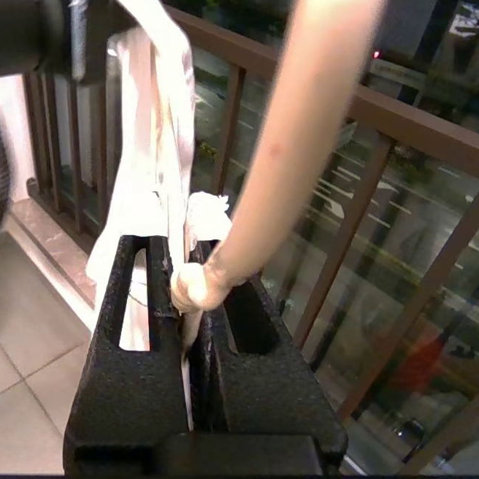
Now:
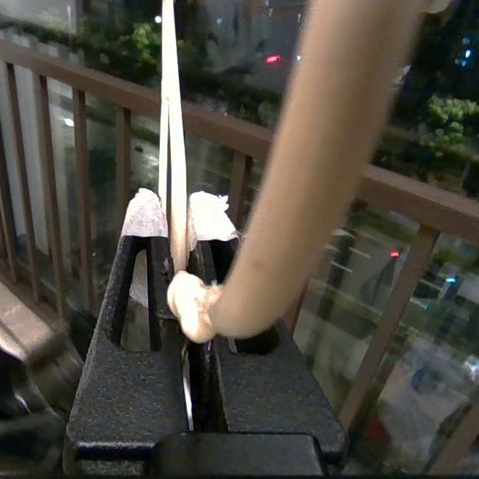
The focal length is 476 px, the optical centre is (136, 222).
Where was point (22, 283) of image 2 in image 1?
[64, 213]
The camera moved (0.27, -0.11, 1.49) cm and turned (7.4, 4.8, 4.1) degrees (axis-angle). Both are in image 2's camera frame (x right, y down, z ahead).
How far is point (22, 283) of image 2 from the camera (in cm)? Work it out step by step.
Same point in image 1: (64, 213)
Lens distortion: small
Corrected for the turn = (64, 213) rotated by (-7.4, -4.8, -4.1) degrees = (24, 282)
Parallax in x = 24 - 22 = 2 px, too small to triangulate
Estimated depth ≈ 162.4 cm
